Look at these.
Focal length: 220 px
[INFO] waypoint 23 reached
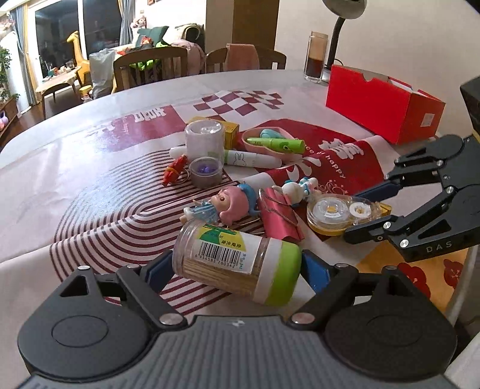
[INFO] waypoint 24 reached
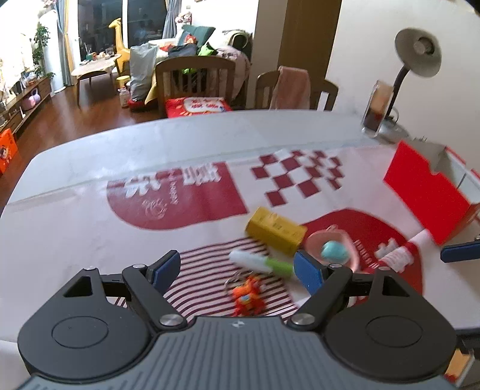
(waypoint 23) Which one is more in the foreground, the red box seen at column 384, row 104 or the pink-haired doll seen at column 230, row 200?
pink-haired doll

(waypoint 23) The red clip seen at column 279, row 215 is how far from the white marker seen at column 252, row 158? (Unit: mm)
102

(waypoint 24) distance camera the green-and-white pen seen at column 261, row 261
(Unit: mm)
254

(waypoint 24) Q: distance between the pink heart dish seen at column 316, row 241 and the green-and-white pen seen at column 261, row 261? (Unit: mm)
82

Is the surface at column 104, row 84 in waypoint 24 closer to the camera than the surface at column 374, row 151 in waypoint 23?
no

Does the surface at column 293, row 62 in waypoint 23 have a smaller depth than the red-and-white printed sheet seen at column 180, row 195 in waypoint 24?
no

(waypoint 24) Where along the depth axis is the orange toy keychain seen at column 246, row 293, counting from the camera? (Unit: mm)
227

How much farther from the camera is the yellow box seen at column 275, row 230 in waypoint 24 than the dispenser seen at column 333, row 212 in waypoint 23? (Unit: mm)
69

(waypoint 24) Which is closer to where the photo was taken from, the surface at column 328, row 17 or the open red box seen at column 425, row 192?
open red box seen at column 425, row 192

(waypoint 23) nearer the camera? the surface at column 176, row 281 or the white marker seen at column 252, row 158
surface at column 176, row 281

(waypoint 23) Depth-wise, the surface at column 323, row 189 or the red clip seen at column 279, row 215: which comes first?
red clip seen at column 279, row 215

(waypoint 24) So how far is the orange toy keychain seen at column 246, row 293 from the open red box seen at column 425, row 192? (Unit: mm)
379

